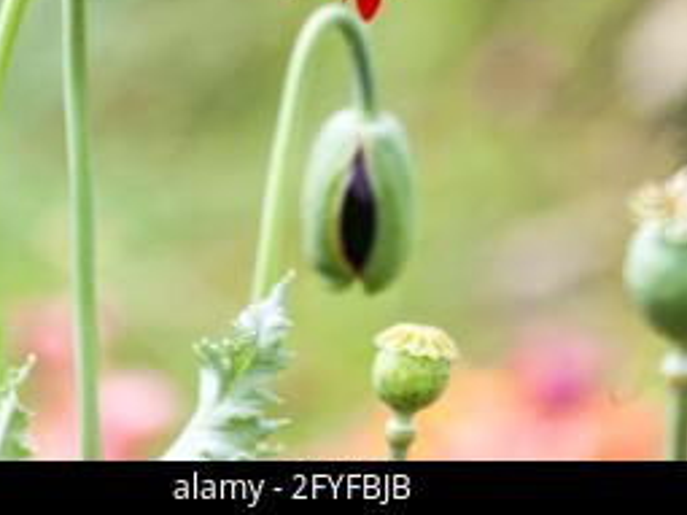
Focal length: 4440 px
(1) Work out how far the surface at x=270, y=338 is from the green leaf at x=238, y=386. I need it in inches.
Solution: 0.5 inches
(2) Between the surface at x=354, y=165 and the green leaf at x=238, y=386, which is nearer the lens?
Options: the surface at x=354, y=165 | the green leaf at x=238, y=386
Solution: the green leaf at x=238, y=386
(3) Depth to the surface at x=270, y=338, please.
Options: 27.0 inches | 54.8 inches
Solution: 27.0 inches
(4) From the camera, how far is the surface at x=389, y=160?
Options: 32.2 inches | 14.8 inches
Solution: 32.2 inches
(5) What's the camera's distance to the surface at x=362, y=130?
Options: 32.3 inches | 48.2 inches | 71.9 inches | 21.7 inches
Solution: 32.3 inches
